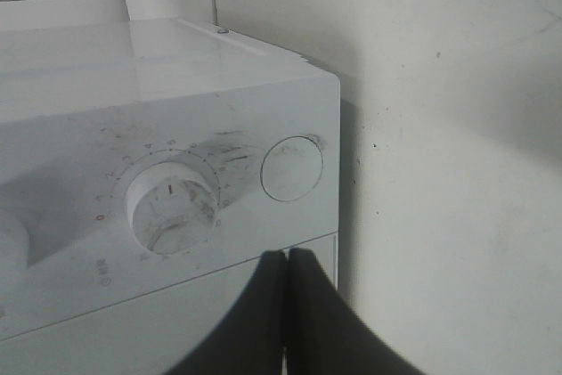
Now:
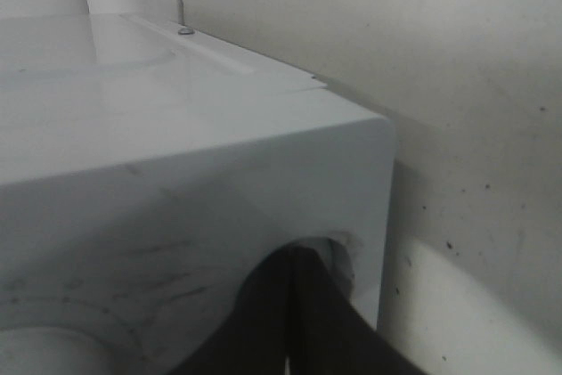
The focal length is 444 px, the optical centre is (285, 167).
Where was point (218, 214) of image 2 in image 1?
[253, 119]
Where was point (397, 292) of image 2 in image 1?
[354, 182]
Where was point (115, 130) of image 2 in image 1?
[204, 82]
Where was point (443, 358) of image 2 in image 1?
[377, 213]
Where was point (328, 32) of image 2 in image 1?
[312, 30]
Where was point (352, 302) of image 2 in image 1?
[323, 176]
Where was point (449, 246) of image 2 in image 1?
[374, 146]
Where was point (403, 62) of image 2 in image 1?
[350, 47]
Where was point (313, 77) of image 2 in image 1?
[301, 56]
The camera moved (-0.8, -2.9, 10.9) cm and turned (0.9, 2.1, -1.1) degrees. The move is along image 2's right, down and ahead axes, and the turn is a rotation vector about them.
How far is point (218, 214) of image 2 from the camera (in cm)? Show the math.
In image 1: (253, 119)
Lens distortion: small
Without the rotation = (253, 119) rotated by (-0.9, -2.1, 1.1) degrees = (238, 125)
Disparity in y = 125 − 214 = -89 px
Pixels from centre = 125 − 167 = -42 px
Depth = (focal length × move down − pixels from centre × move ahead) / disparity = (444 × (-2.9) − (-42) × 10.9) / (-89) = (-1287.6 − (-457.8)) / (-89) = -829.8 / (-89) = 9.3 cm
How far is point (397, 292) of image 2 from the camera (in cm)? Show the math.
In image 1: (354, 182)
Lens distortion: small
Without the rotation = (354, 182) rotated by (-0.9, -2.1, 1.1) degrees = (337, 190)
Disparity in y = 190 − 292 = -102 px
Pixels from centre = 190 − 167 = 23 px
Depth = (focal length × move down − pixels from centre × move ahead) / disparity = (444 × (-2.9) − 23 × 10.9) / (-102) = (-1287.6 − 250.7) / (-102) = -1538.3 / (-102) = 15.1 cm
